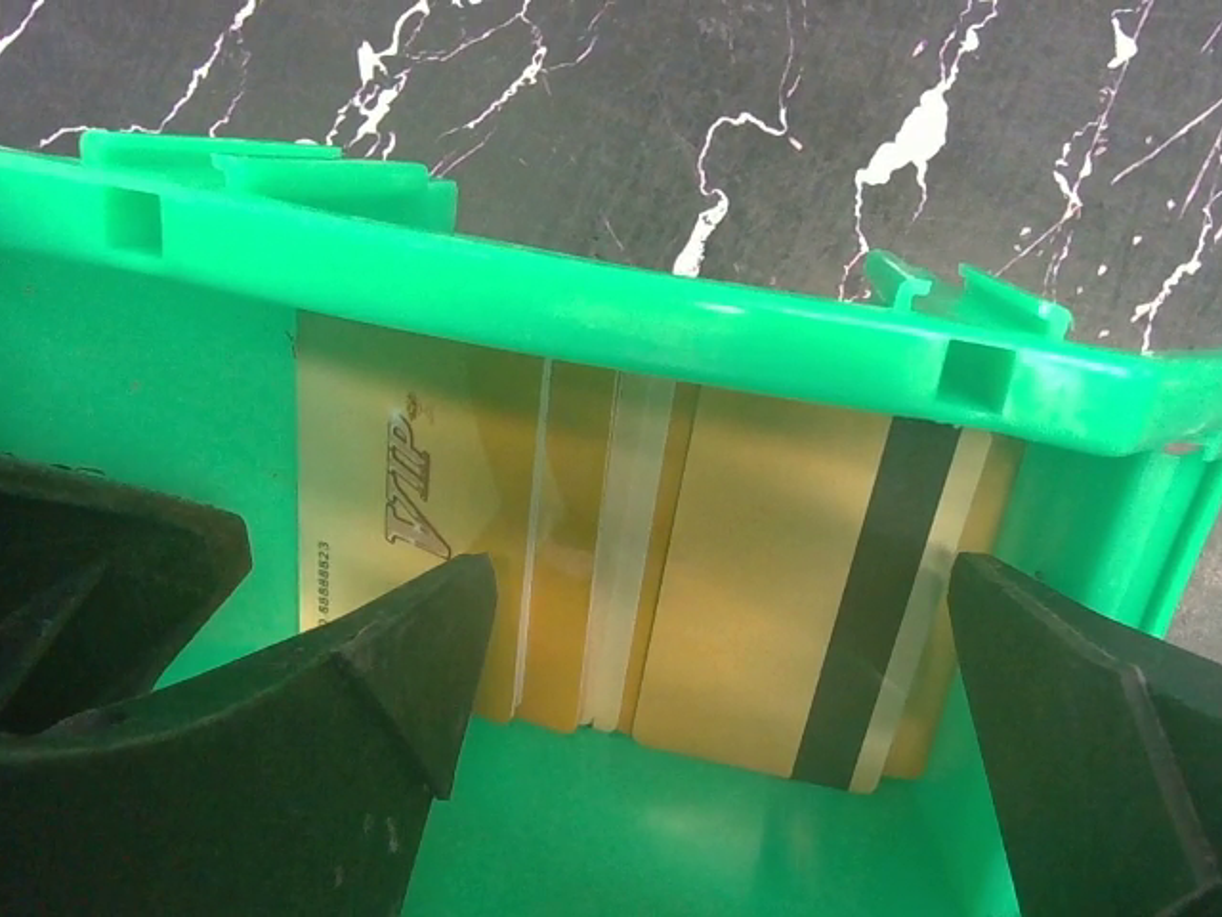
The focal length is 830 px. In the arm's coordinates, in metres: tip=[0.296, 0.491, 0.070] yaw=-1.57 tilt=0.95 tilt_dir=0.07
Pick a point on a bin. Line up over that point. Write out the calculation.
Bin: at (125, 266)
Spot straight below the gripper: (697, 561)
Error right in the image ≈ -0.053 m
Error up in the image ≈ 0.036 m
Image right, in the arm's axes = (cos(yaw), sin(yaw)) = (cos(-1.57), sin(-1.57)) = (0.001, -1.000)
Image up, in the arm's axes = (-sin(yaw), cos(yaw)) = (1.000, 0.001)
Move = error right × image right + error up × image up = -0.053 × (0.001, -1.000) + 0.036 × (1.000, 0.001) = (0.036, 0.053) m
New position = tip + move = (0.296, 0.491) + (0.036, 0.053) = (0.332, 0.544) m
Distance to move = √(0.036² + 0.053²) = 0.064 m
Lined up already (within 0.02 m)? 0.064 ≥ 0.02, so no
